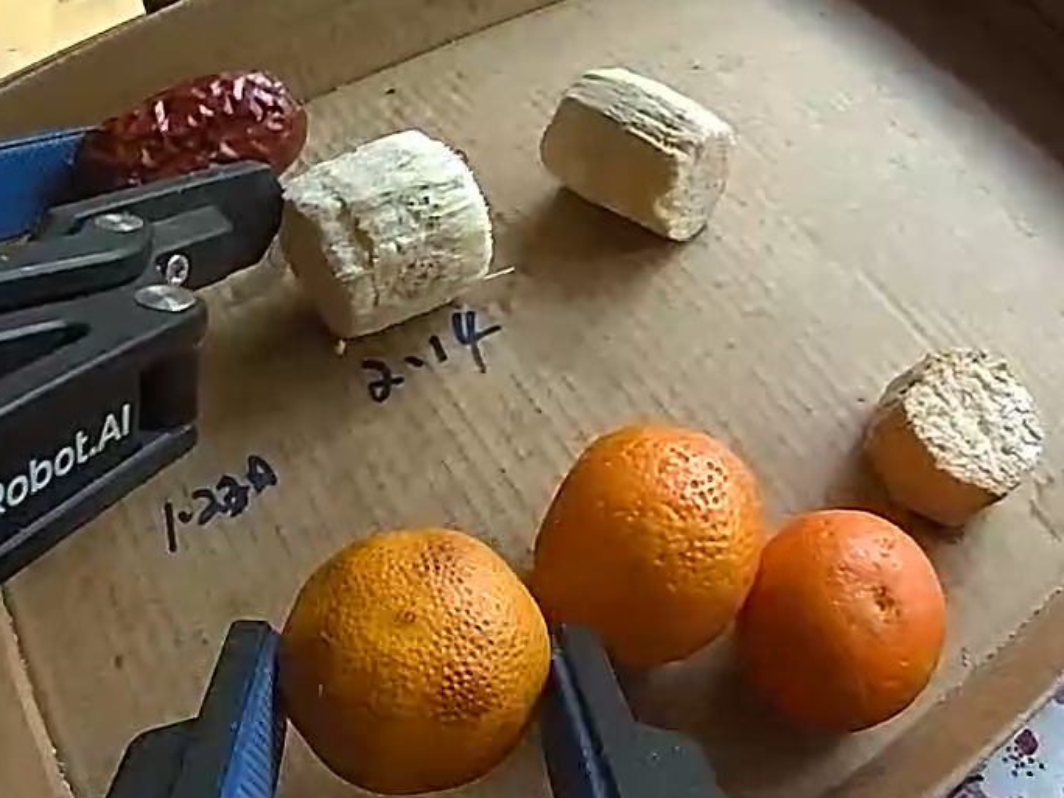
Input: Which way along the image's horizontal axis does the tray at [982, 145] need to go to meet the orange at [413, 651]? Reply with left or right.
Output: left
Input: Given a maximum jaw aperture of 8 cm, is the orange at [413, 651] too wide to be grasped between the jaws? True or false?
Output: False
Input: Given the red date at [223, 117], is the orange at [413, 651] left or right of it in the image?
Output: right
Input: Thinking about the orange at [413, 651], would the red date need to go farther away from the camera or closer to the camera to end up in the same spot?
Output: closer
